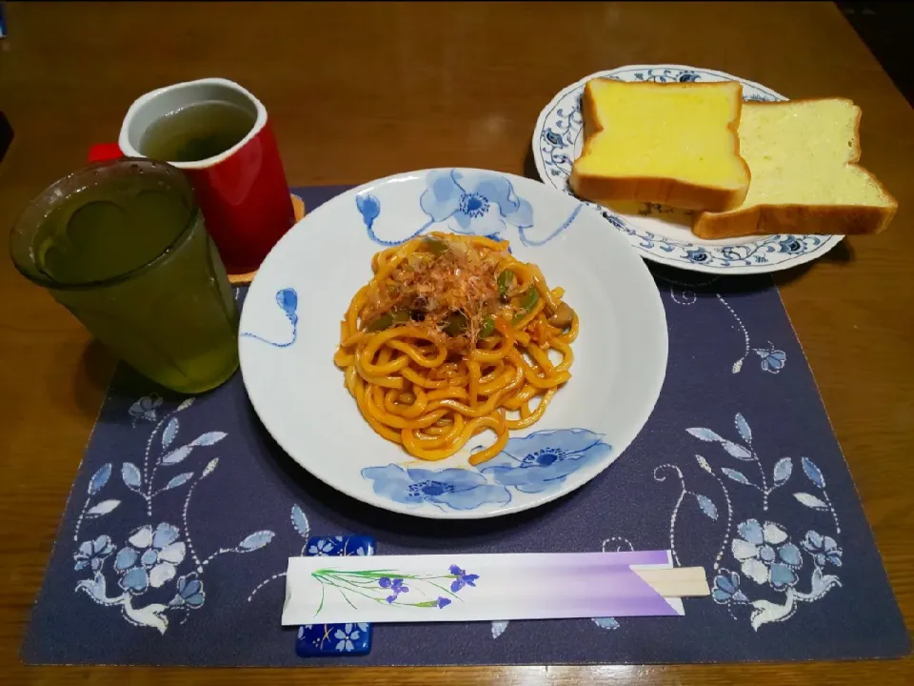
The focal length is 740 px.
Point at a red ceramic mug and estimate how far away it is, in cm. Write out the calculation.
Pixel: (223, 175)
Opposite edges: (158, 90), (276, 240)
Size in pixels = √((276 − 158)² + (240 − 90)²) = 191 px
Actual size ≈ 10.4 cm
Distance from the camera = focal length × actual size ÷ size in pixels = 740 × 10.4 ÷ 191 = 40.3 cm
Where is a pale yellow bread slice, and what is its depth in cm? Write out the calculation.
Pixel: (803, 174)
Opposite edges: (696, 220), (858, 159)
Size in pixels = √((858 − 696)² + (220 − 159)²) = 173 px
Actual size ≈ 11.2 cm
Distance from the camera = focal length × actual size ÷ size in pixels = 740 × 11.2 ÷ 173 = 47.9 cm
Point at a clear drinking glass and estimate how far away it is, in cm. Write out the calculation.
Pixel: (134, 269)
Opposite edges: (58, 181), (229, 375)
Size in pixels = √((229 − 58)² + (375 − 181)²) = 259 px
Actual size ≈ 12.5 cm
Distance from the camera = focal length × actual size ÷ size in pixels = 740 × 12.5 ÷ 259 = 35.7 cm
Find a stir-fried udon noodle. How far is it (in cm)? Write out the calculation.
Pixel: (454, 345)
Opposite edges: (346, 373), (574, 312)
Size in pixels = √((574 − 346)² + (373 − 312)²) = 236 px
Actual size ≈ 12.9 cm
Distance from the camera = focal length × actual size ÷ size in pixels = 740 × 12.9 ÷ 236 = 40.4 cm
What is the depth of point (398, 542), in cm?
34.8
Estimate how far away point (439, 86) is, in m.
0.585
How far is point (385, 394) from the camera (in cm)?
39.2
